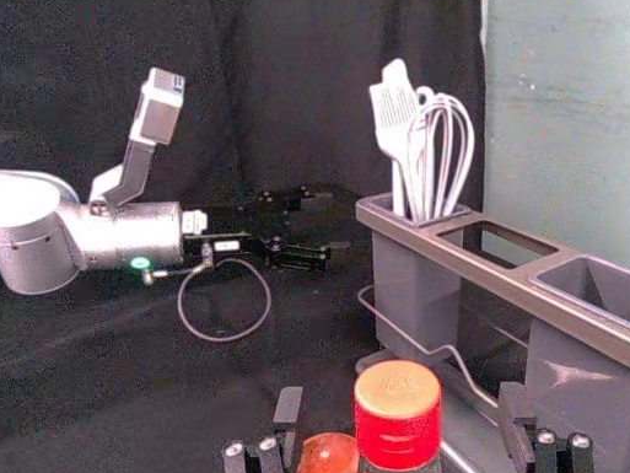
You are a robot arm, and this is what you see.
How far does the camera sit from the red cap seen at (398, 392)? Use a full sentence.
Looking through the camera, the red cap seen at (398, 392) is about 0.158 m away.
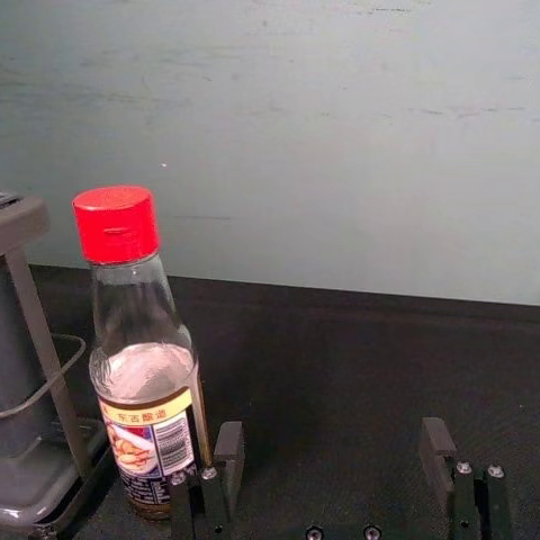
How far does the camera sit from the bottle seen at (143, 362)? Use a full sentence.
Looking through the camera, the bottle seen at (143, 362) is about 0.201 m away.
